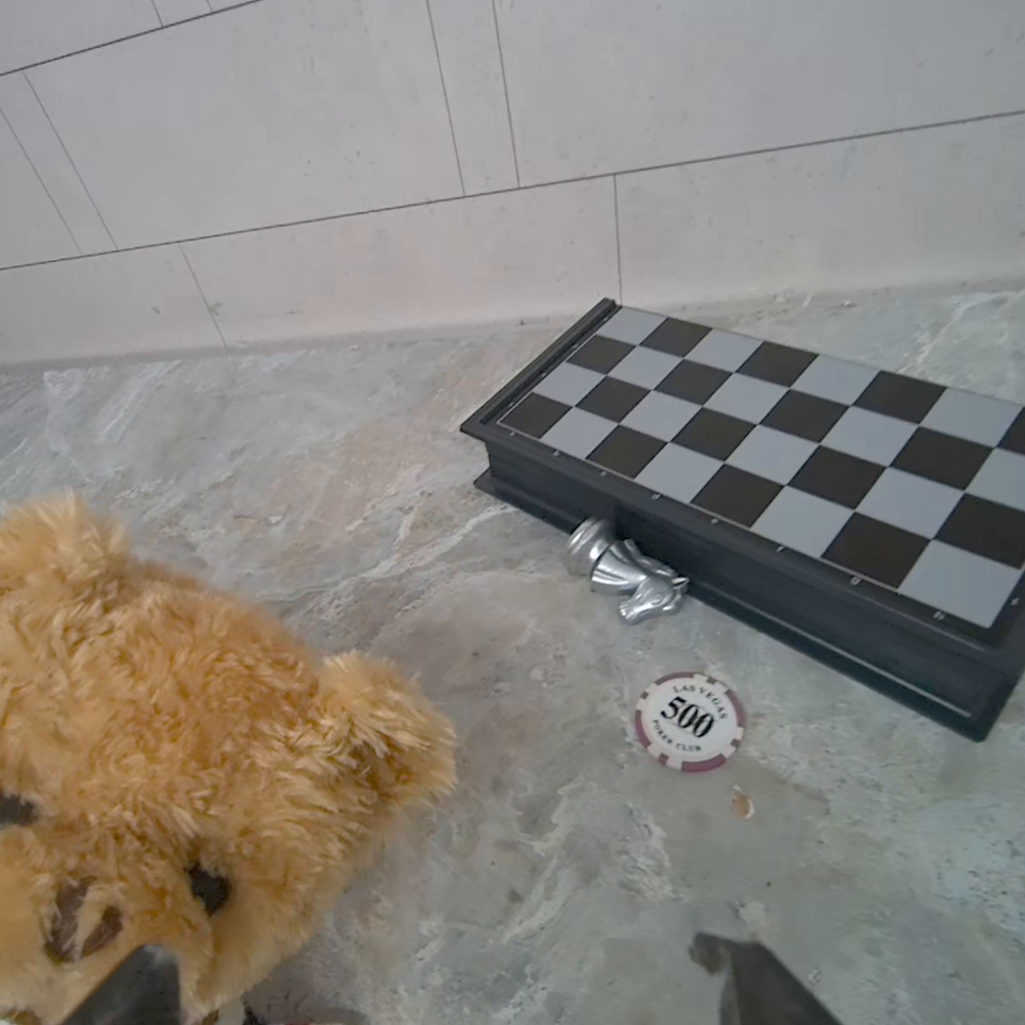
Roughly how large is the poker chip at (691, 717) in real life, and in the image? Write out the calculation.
Physical size ≈ 4.0 cm
Edge pixels: (657, 760), (720, 682)
Apparent size = √((720 - 657)² + (760 - 682)²) = 100 px
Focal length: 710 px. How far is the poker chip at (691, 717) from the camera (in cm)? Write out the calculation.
Distance = focal length × physical size / apparent size = 710 × 4.0 / 100 = 28.4 cm
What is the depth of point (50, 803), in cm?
15.2
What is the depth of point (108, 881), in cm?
14.6
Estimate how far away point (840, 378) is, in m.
0.328
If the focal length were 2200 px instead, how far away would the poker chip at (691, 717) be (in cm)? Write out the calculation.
Distance = focal length × physical size / apparent size = 2200 × 4.0 / 100 = 88.0 cm
